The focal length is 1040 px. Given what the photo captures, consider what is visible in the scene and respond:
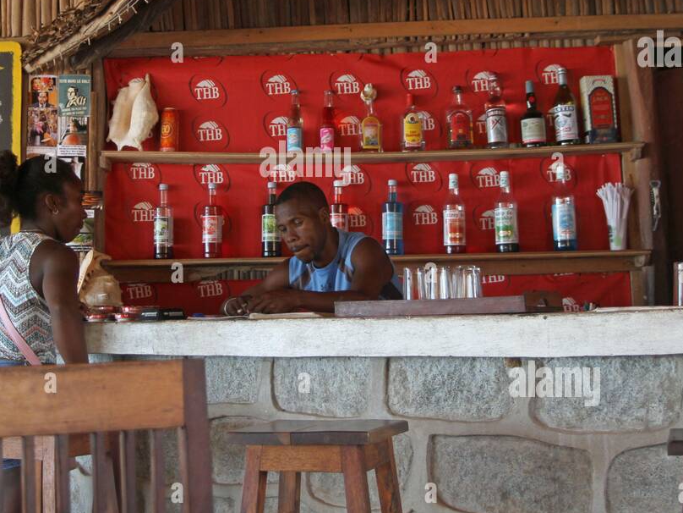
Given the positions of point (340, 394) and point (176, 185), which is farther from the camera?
point (176, 185)

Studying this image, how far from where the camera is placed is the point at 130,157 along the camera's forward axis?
5.53 metres

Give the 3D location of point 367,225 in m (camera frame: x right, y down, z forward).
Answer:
(0.14, -0.17, 5.75)

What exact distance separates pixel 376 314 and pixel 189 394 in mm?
1352

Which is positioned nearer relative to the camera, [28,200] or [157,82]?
[28,200]

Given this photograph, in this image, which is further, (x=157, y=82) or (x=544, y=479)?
(x=157, y=82)

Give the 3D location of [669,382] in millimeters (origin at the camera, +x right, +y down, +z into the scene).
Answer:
(878, 335, 2841)

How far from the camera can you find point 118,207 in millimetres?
5615

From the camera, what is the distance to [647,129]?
551cm

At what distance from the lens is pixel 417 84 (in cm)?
572

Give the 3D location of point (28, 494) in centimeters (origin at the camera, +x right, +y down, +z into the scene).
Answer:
(-51, 38, 168)

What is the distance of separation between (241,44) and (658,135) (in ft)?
7.75

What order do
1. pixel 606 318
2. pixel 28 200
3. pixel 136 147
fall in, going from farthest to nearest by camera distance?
pixel 136 147 → pixel 28 200 → pixel 606 318

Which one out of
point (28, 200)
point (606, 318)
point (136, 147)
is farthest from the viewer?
point (136, 147)

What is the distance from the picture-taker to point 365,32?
5594mm

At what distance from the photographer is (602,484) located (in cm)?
288

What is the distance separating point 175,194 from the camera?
18.7 ft

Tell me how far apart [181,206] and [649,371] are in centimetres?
336

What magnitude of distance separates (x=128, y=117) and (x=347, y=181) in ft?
4.09

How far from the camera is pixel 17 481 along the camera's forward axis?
3100 mm

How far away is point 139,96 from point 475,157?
1.85 metres

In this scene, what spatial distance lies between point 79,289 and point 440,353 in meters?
2.51

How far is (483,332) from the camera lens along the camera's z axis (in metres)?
2.91
